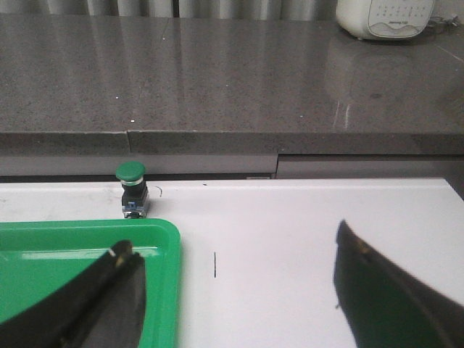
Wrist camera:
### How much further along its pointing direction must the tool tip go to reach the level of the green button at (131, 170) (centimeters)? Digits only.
34.2

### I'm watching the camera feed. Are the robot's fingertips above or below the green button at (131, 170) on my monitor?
below

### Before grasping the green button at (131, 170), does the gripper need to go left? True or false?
true

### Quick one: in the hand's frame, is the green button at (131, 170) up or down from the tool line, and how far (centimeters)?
down 10.1

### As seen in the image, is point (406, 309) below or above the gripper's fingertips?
below

